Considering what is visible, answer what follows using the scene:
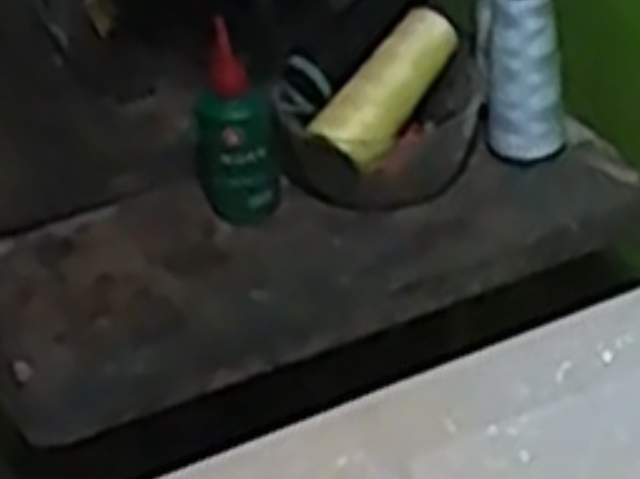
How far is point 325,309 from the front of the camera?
955mm

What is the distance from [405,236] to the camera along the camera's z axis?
1002 mm

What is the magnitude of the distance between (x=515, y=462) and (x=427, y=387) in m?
0.069

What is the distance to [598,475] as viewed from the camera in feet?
2.597

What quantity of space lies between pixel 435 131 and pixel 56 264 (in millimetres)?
239

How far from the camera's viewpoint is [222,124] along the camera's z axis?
973 millimetres

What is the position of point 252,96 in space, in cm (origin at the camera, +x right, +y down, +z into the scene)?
(-3.9, -8.2, 99.1)

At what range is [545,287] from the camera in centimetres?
96.9

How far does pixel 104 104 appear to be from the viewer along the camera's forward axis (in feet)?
3.683

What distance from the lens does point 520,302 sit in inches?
37.64

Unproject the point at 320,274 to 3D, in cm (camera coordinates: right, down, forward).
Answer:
(0.0, 2.0, 96.9)

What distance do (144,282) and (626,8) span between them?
0.356 metres

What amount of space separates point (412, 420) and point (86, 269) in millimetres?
248

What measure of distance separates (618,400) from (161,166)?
357 mm

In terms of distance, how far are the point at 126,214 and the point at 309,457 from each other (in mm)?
278

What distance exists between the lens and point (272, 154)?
1.005 m

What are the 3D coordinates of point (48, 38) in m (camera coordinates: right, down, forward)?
(-0.184, -0.137, 1.187)

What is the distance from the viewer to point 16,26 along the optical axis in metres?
1.229
